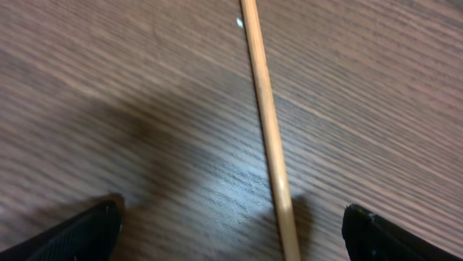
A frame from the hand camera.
(1) Along the gripper frame's vertical axis, how far is the thin wooden chopstick from where the gripper points (centimeters)?
Solution: 1.4 centimeters up
(2) right of the claw: the thin wooden chopstick? (yes/no)
Solution: Yes
(3) Going 7 centimeters along the direction the fingers point: short of the thin wooden chopstick still? (yes/no)
Solution: No
